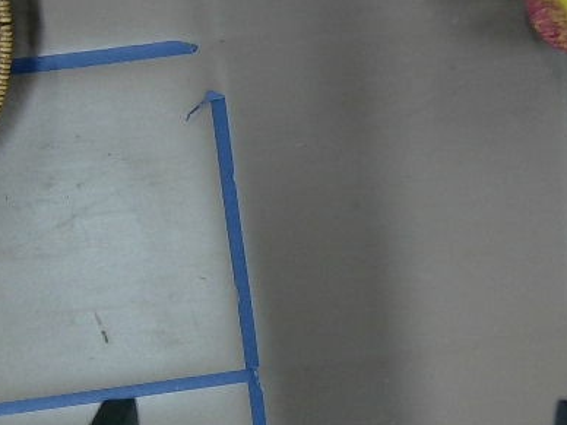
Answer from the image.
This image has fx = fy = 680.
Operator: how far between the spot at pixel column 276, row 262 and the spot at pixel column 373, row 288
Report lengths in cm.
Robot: Around 7.2 cm, point to point.
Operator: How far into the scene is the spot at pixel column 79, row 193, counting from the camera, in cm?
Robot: Its depth is about 46.0 cm.
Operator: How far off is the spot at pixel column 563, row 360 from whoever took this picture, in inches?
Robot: Approximately 20.3 in.
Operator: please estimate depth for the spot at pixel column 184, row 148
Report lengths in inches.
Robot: The spot at pixel column 184, row 148 sits about 18.0 in away.
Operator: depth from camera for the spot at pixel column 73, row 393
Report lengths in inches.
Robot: Its depth is about 19.4 in.
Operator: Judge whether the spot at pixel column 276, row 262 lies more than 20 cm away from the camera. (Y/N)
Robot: Y
